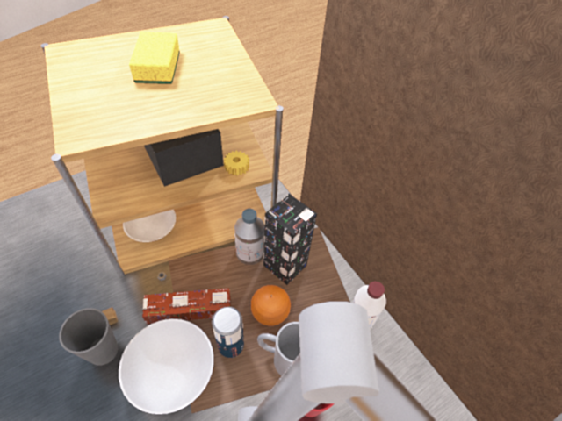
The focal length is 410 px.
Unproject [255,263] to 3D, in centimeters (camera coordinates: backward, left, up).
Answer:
(-94.2, 5.8, -12.2)

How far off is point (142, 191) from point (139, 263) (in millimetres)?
193

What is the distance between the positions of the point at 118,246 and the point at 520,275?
941mm

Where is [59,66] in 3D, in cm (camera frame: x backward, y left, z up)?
(-74.5, 40.3, 26.3)

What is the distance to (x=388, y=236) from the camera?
137.9 centimetres

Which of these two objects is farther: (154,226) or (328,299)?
(154,226)

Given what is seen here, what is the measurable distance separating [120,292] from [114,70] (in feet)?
1.50

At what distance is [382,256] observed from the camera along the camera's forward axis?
4.810 feet

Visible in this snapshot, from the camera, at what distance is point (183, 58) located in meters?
0.78

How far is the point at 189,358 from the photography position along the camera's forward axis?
2.639 ft

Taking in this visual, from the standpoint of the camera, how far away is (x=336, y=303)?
29.1cm

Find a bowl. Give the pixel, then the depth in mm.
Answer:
(150, 226), 970 mm

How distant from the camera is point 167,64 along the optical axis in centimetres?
70.0

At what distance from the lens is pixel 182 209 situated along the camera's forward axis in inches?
39.77

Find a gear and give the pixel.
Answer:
(236,163)

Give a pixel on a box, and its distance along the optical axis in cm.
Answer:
[288, 238], 77.1 cm

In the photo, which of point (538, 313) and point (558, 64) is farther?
point (538, 313)

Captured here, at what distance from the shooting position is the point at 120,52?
0.78 meters

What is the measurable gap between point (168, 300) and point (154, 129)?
36.2cm

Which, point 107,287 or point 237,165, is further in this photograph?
point 107,287

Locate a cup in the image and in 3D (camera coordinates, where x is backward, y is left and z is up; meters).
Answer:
(87, 335), at (-0.793, 0.374, -0.242)
